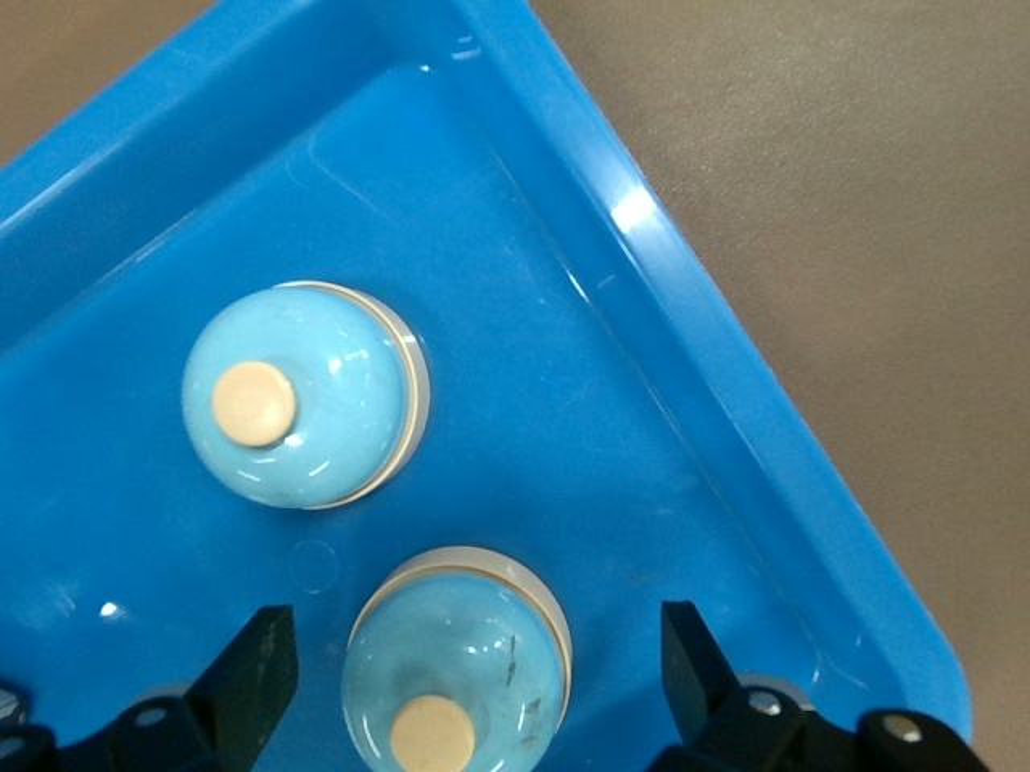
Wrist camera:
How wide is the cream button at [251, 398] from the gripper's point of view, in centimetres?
2 cm
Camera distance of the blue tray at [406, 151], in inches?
7 in
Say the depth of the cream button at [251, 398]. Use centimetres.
14 cm
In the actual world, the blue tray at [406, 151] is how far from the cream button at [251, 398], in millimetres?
85 mm
